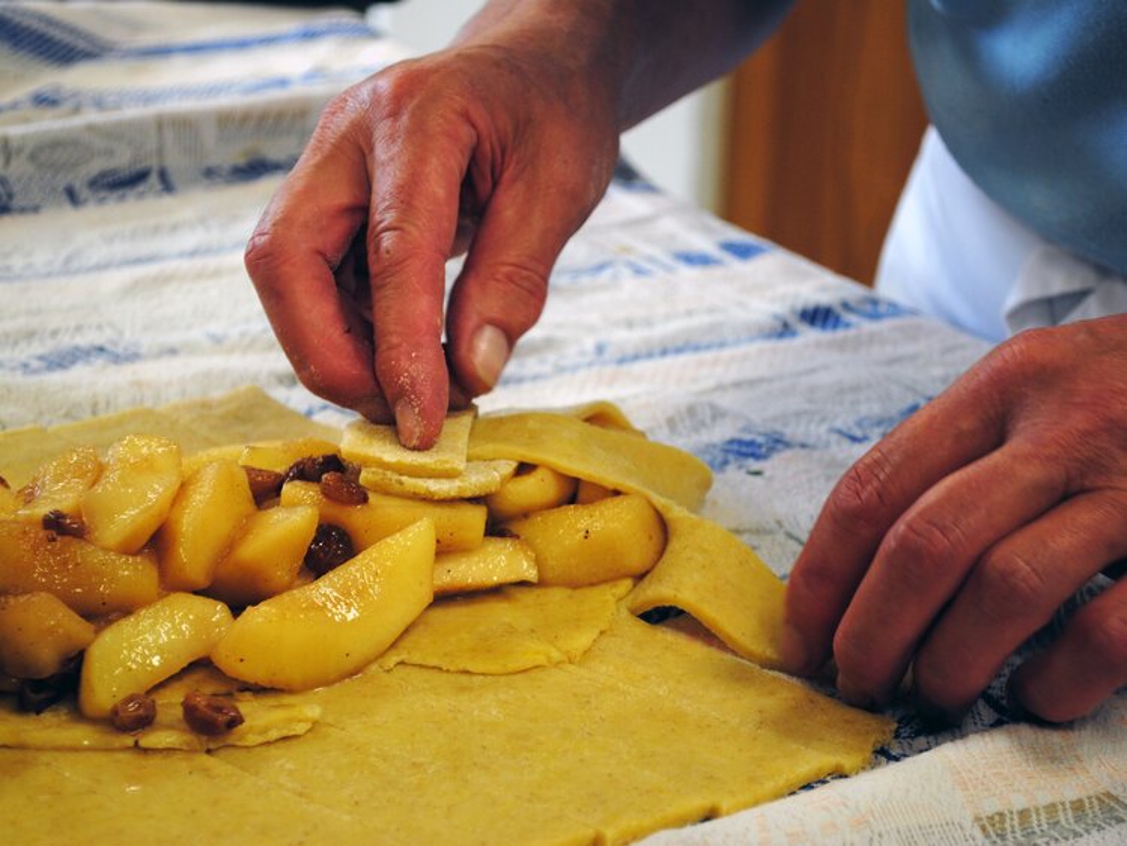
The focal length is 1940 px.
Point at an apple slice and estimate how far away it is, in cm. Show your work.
Position in the image: (334, 617)
Endpoints: (232, 676), (434, 559)
Size in the image = sqrt((434 - 232)^2 + (676 - 559)^2) = 233 px
Real size: about 5.8 cm
Depth = focal length * real size / size in the image = 1940 * 5.8 / 233 = 48.3 cm
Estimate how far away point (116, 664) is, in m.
0.464
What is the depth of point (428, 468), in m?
0.511
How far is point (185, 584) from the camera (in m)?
0.489
